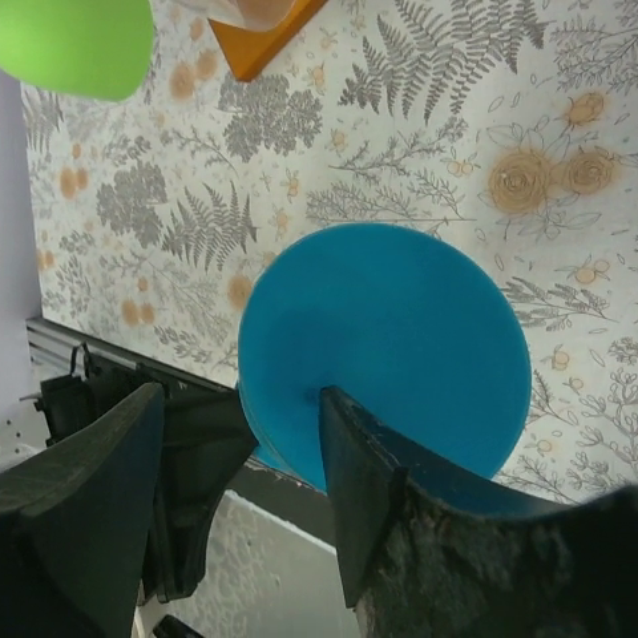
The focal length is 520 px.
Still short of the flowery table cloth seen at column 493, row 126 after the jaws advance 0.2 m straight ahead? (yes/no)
yes
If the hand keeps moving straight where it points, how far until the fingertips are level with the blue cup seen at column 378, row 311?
About 0.9 in.
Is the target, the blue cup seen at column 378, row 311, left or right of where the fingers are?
From what I can see, right.
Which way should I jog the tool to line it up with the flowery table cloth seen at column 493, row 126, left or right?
My answer: right.
